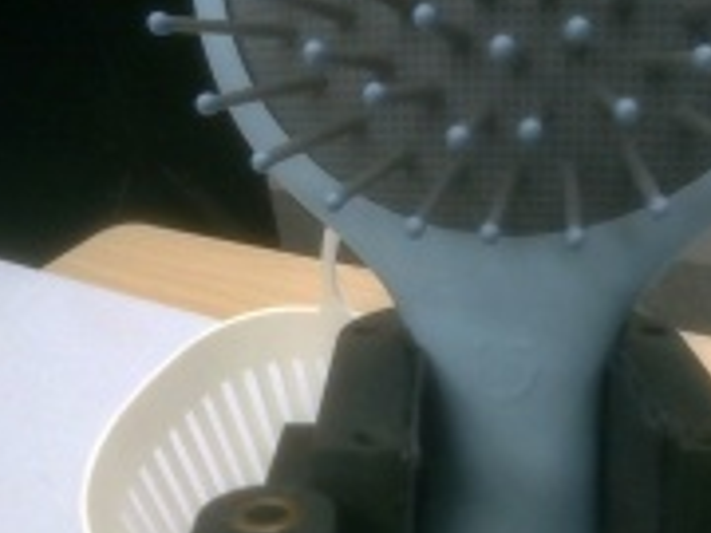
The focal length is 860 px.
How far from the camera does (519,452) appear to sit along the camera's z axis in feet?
0.290

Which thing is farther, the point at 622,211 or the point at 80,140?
the point at 80,140

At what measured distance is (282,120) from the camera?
3.55 inches

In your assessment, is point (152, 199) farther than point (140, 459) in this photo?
Yes

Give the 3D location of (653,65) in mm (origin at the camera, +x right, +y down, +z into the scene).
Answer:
(28, -19, 81)

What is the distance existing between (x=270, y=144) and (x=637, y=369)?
4.5 centimetres

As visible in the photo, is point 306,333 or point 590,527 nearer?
point 590,527

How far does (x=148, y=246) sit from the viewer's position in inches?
23.78

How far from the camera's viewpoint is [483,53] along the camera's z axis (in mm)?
84

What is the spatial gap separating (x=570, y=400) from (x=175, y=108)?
1531mm

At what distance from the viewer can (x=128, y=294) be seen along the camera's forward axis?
54.9 cm

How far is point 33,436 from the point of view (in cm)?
41.0

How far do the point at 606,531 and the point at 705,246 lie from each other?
5.676 feet

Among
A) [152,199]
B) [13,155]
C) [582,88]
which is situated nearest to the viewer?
[582,88]

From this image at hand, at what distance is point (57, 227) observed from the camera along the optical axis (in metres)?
1.426

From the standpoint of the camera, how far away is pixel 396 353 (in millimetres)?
93

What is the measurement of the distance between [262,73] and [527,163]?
0.029 meters

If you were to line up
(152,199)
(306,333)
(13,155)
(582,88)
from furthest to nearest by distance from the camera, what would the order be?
(152,199)
(13,155)
(306,333)
(582,88)

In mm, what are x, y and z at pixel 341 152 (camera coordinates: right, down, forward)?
(-1, -12, 89)

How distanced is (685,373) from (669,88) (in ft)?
0.093

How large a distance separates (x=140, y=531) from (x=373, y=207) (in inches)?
7.14

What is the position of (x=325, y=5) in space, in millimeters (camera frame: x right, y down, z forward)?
(-3, -25, 86)

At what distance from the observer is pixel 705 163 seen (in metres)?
0.082
